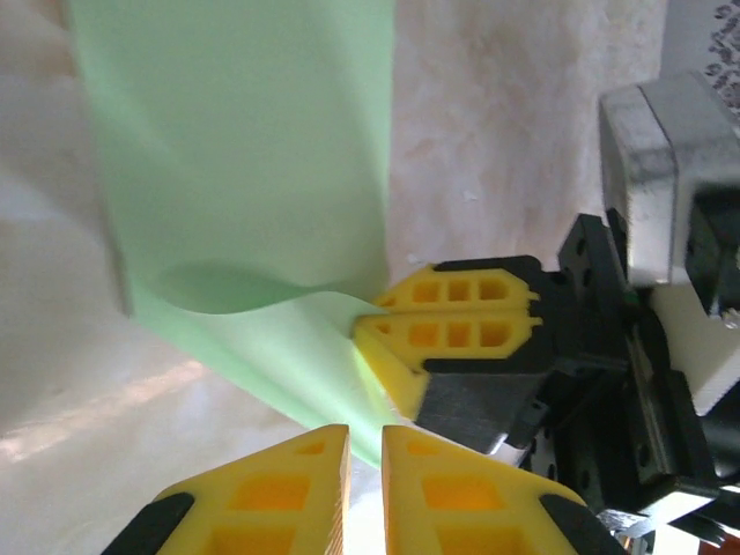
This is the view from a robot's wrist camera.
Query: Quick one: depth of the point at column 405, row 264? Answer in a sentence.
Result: It's about 19.6 centimetres away.
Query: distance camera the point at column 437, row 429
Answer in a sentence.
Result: The point at column 437, row 429 sits about 16.3 centimetres away.
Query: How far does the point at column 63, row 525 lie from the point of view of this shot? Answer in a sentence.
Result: I'd say 10.7 centimetres.
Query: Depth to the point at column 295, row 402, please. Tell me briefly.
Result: 15.8 centimetres from the camera.
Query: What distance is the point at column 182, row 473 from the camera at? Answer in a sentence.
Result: That's 12.9 centimetres.
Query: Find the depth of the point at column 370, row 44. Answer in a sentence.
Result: The camera is 15.9 centimetres from the point at column 370, row 44.
